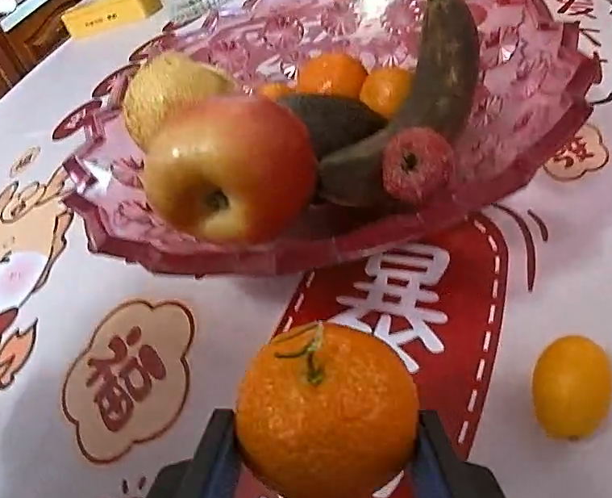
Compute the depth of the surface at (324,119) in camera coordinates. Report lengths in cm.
The depth is 23.7 cm.
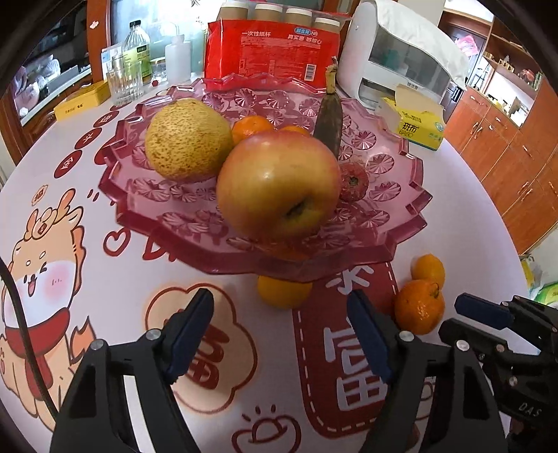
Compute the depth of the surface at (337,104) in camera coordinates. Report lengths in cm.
The depth is 18.1 cm.
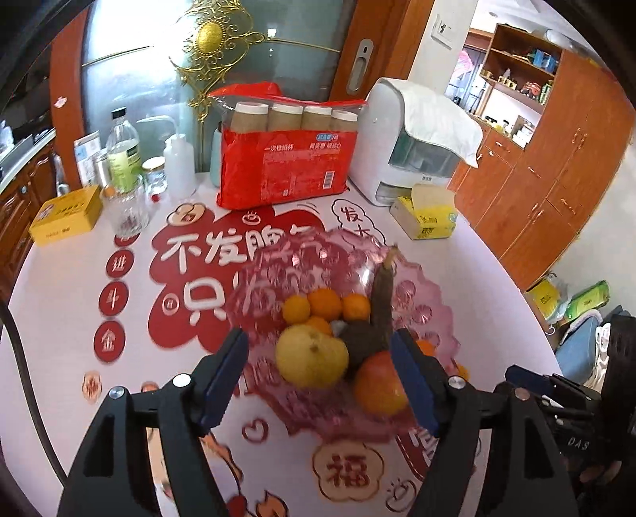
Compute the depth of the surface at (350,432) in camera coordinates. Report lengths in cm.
The depth is 17.9 cm.
